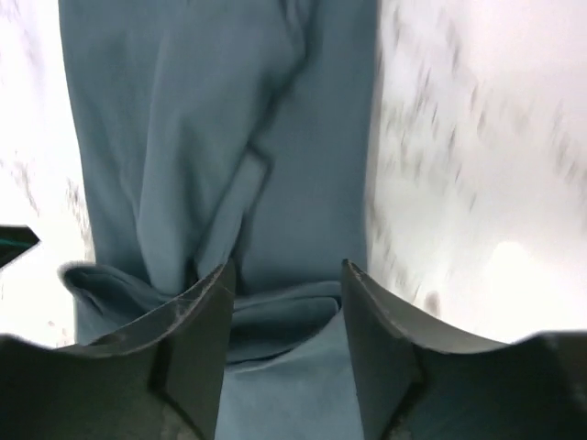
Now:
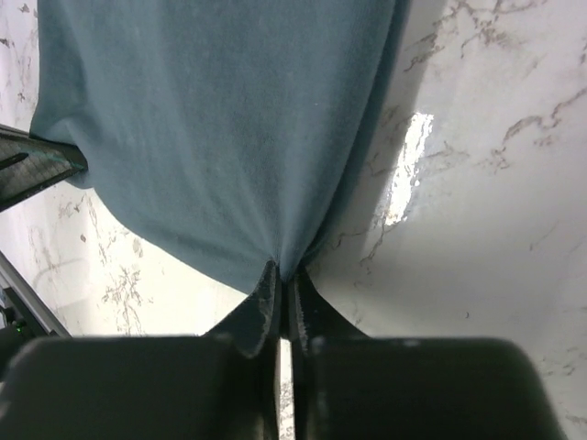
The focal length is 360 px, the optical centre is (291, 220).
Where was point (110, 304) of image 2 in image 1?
out of view
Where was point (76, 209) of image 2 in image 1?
out of view
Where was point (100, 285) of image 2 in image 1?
out of view
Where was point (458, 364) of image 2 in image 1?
on the gripper
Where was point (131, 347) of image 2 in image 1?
on the gripper
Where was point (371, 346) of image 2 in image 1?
on the gripper
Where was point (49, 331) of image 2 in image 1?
out of view
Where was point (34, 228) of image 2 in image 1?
out of view
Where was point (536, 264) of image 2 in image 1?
out of view
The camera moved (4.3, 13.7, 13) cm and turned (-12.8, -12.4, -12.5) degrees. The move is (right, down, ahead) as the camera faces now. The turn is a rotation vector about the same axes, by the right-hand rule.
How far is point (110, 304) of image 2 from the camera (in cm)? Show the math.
Match in image 1: out of view, so can't triangulate
Depth ≈ 29.3 cm
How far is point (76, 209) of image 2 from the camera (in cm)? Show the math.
Match in image 1: out of view, so can't triangulate
Depth ≈ 29.6 cm
